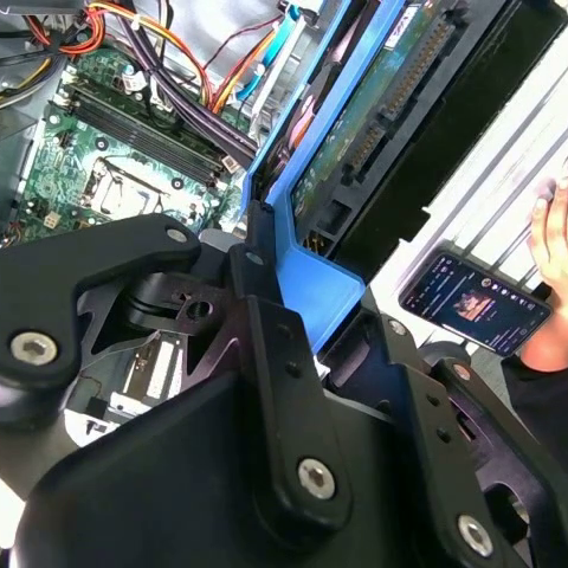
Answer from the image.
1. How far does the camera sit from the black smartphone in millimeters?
500 mm
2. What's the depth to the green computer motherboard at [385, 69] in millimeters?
124 mm
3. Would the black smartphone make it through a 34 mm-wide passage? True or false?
false
